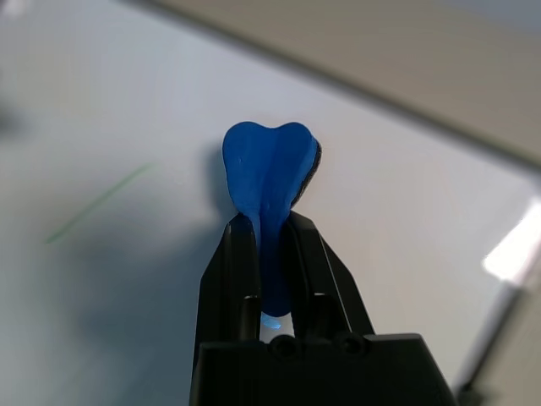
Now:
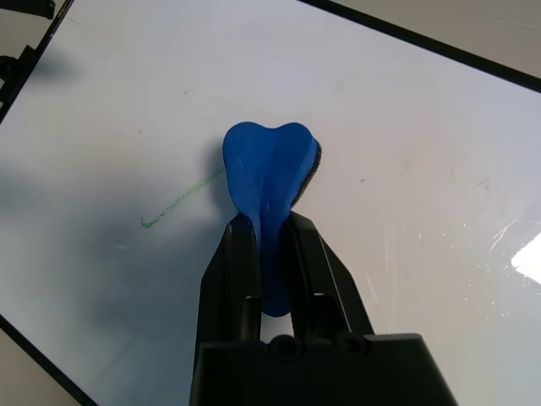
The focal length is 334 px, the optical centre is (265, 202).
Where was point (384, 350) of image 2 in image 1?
on the gripper
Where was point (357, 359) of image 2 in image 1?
on the gripper
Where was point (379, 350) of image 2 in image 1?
on the gripper
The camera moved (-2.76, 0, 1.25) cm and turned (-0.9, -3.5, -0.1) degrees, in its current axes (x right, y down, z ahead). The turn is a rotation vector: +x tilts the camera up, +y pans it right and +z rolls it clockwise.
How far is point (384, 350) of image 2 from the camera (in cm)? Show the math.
In image 1: it moves with the camera, so can't triangulate
Depth ≈ 6.7 cm
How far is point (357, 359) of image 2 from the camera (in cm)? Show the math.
In image 1: it moves with the camera, so can't triangulate
Depth ≈ 6.6 cm
